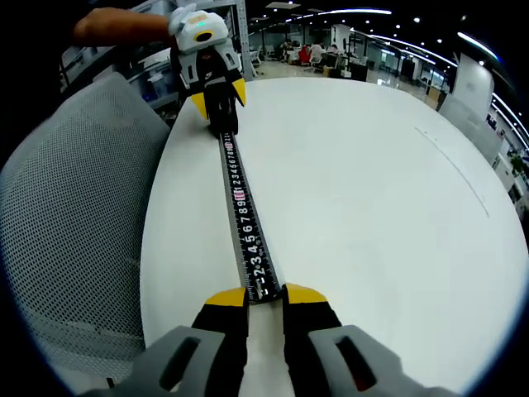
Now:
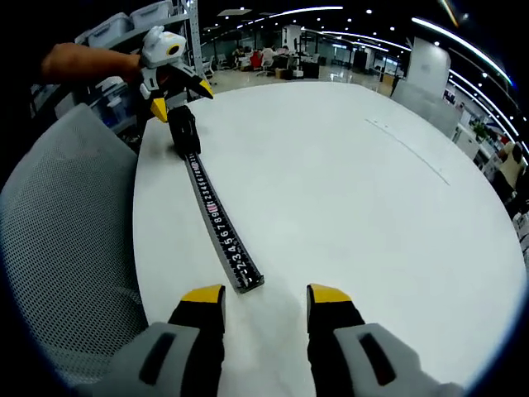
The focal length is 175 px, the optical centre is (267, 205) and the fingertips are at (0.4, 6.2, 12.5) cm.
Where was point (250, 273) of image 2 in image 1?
[267, 283]
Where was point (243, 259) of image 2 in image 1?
[263, 264]
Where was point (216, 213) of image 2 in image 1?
[243, 203]
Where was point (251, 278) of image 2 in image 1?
[268, 290]
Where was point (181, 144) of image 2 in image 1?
[216, 121]
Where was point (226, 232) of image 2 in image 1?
[249, 227]
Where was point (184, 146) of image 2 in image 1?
[220, 124]
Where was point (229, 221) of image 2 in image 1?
[256, 214]
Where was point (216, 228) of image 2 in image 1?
[238, 220]
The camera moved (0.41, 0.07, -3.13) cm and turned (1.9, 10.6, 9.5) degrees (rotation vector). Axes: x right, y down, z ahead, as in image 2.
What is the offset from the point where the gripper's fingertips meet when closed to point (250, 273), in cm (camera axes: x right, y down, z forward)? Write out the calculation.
In image 1: (267, 283)
Lens distortion: small
Corrected for the turn = (267, 283) rotated by (-1.9, -10.6, -9.5) degrees = (248, 293)
Parallax in y = 293 − 273 = 20 px
Pixels from centre = 293 − 205 = 88 px
Depth = (focal length × move down − pixels from centre × move ahead) / parallax = (175 × 0.07 − 88 × (-3.13)) / 20 = (12.25 − (-275.44)) / 20 = 287.69 / 20 = 14.4 cm
Right of the camera ≈ -1.5 cm
Down from the camera ≈ 5.9 cm
From the fingertips = (right, down, depth) − fingertips = (-1.5, 5.9, 14.4) − (0.4, 6.2, 12.5) = (-1.9, -0.3, 1.9) cm
Between the fingers? no
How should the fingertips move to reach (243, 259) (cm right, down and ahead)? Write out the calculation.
In image 1: (263, 264)
Lens distortion: small
Corrected for the turn = (263, 264) rotated by (-1.9, -10.6, -9.5) degrees = (241, 274)
Parallax in y = 274 − 259 = 15 px
Pixels from centre = 274 − 205 = 69 px
Depth = (focal length × move down − pixels from centre × move ahead) / parallax = (175 × 0.07 − 69 × (-3.13)) / 15 = (12.25 − (-215.97)) / 15 = 228.22 / 15 = 15.2 cm
Right of the camera ≈ -2.2 cm
Down from the camera ≈ 4.9 cm
From the fingertips = (right, down, depth) − fingertips = (-2.2, 4.9, 15.2) − (0.4, 6.2, 12.5) = (-2.6, -1.3, 2.7) cm
Between the fingers? no
